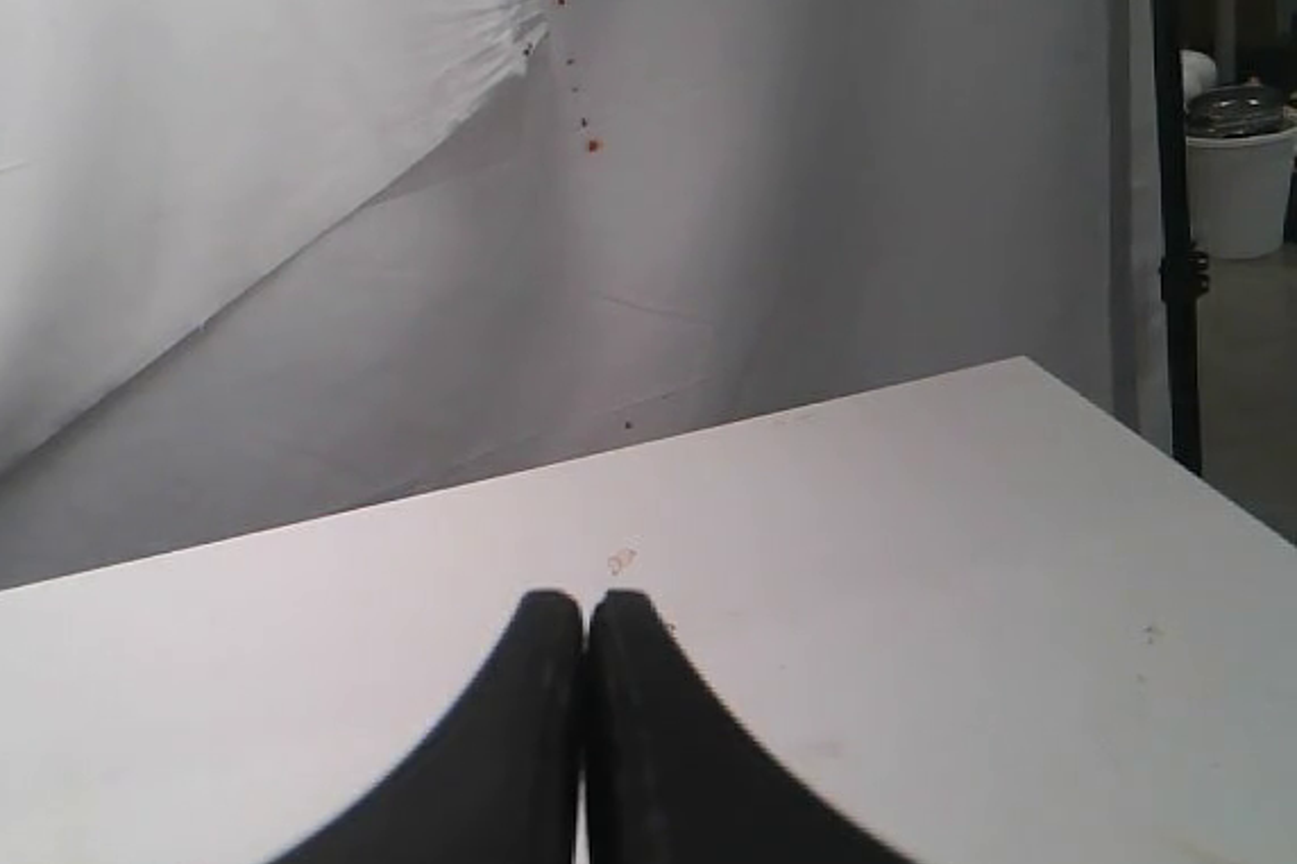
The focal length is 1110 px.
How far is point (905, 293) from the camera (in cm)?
100.6
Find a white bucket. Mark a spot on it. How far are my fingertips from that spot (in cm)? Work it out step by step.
Where the fingertips would meet: at (585, 731), depth ≈ 12.0 cm
White bucket: at (1239, 178), depth ≈ 238.4 cm
Ahead = object depth - fingertip depth = 238.4 - 12.0 = 226.4 cm
Right of the fingertips ≈ 141.0 cm
Down from the fingertips ≈ -53.9 cm
Distance = √(ahead² + right² + down²) = √(226.4² + 141.0² + (-53.9)²) = 272.1 cm
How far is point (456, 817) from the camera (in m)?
0.072
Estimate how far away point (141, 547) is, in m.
0.973
